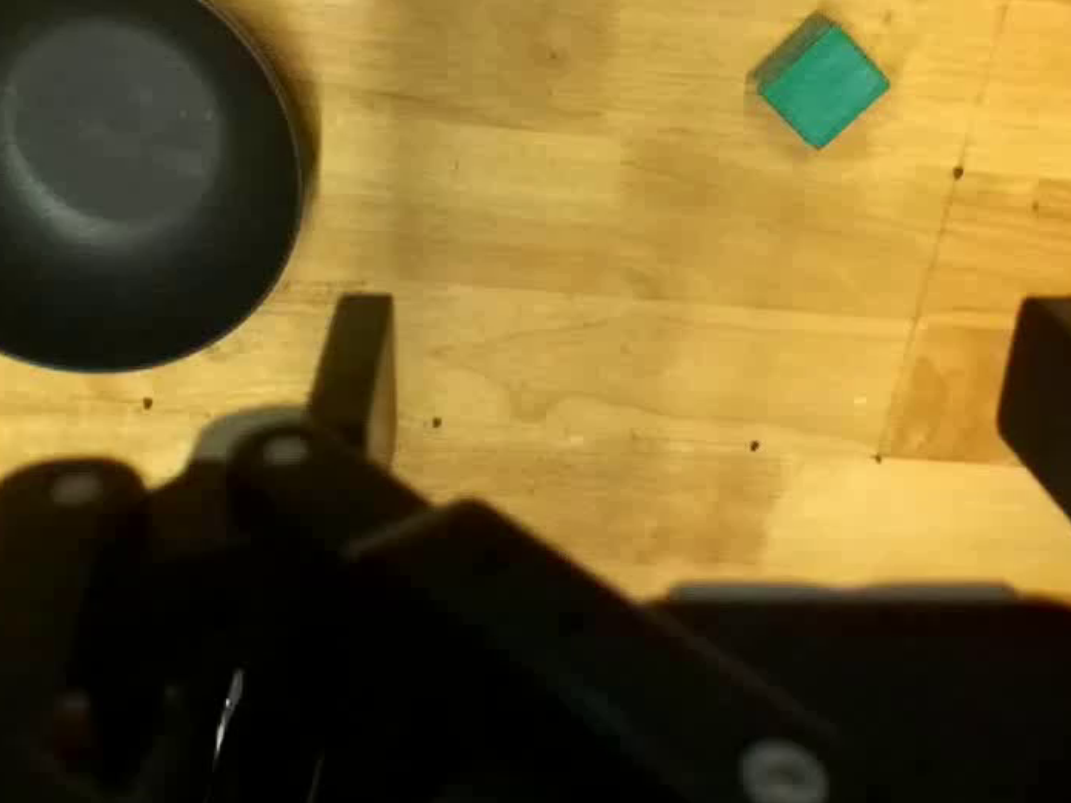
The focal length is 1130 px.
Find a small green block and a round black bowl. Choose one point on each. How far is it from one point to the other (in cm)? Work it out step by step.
Small green block: pixel (814, 77), depth ≈ 44.5 cm
Round black bowl: pixel (70, 128), depth ≈ 47.6 cm
Gap across the image ≈ 30.6 cm
Depth gap = 47.6 - 44.5 = 3.1 cm
Straight-line distance = sqrt(gap across the image^2 + depth gap^2) = sqrt(30.6^2 + 3.1^2) = 30.8 cm
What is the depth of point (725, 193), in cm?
49.2
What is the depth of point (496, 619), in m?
0.08
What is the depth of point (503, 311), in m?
0.51
